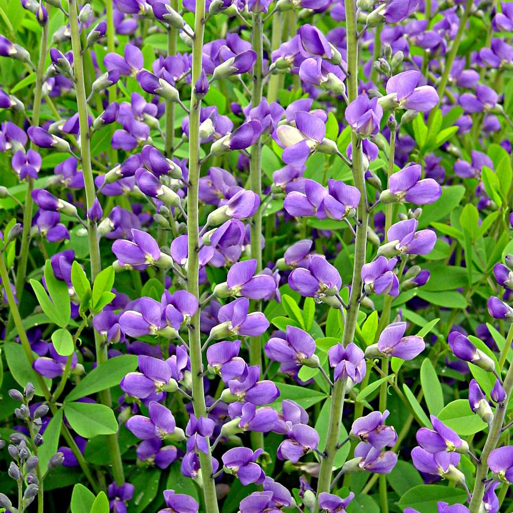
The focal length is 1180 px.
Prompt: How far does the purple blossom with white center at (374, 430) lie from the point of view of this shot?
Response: 0.475m

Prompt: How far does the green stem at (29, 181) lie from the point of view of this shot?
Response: 0.592m

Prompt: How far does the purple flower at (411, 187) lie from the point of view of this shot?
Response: 0.479m

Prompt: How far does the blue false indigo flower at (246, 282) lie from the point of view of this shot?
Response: 0.479m

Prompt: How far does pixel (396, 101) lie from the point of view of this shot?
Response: 0.475m

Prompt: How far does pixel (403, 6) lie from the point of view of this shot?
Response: 0.484m

